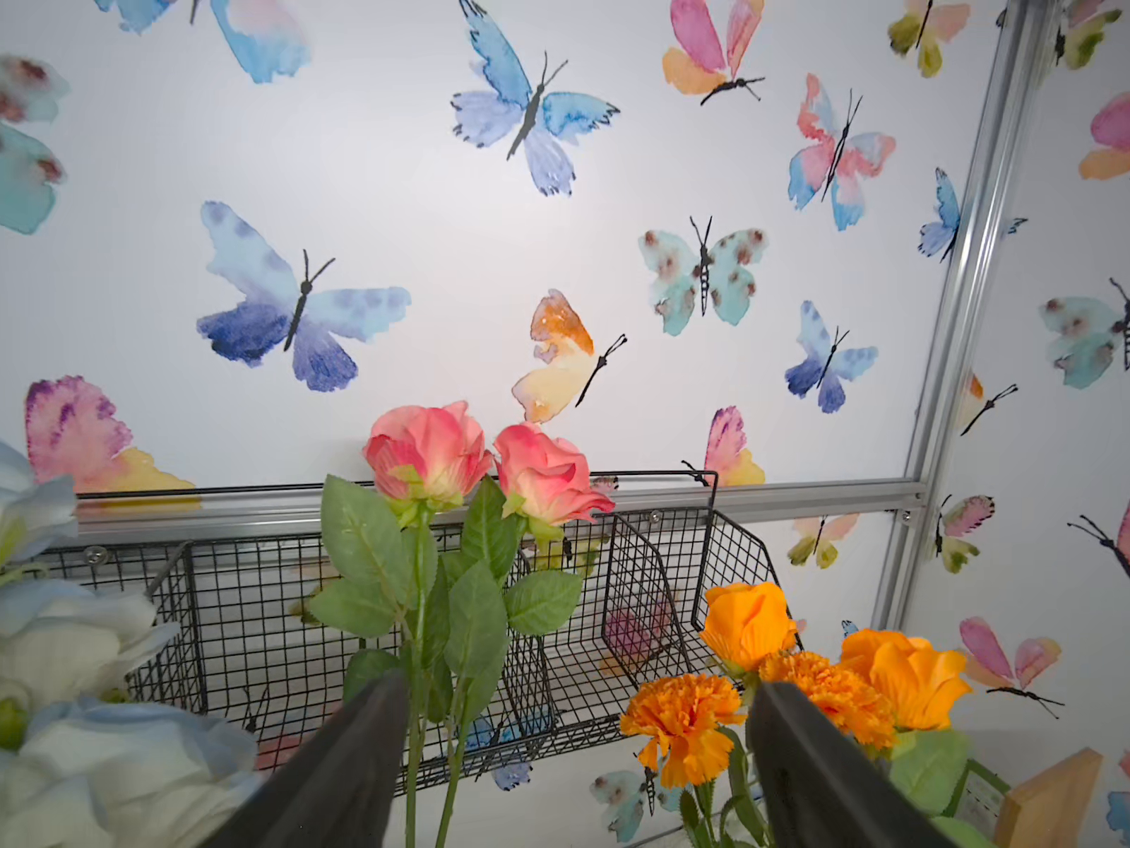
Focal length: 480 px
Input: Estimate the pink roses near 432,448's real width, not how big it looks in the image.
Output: 6.4 centimetres.
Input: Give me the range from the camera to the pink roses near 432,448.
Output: 27.5 centimetres.
